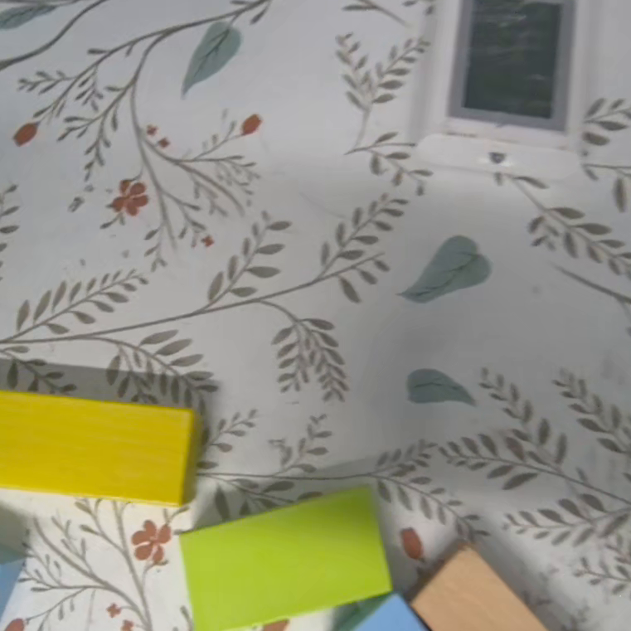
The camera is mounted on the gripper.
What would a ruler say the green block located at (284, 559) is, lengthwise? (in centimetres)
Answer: ~6.0 centimetres
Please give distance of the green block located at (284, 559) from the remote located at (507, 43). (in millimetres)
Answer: ~175 millimetres
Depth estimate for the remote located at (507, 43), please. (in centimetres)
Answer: ~19.0 centimetres
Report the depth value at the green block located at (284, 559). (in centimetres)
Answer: ~16.9 centimetres
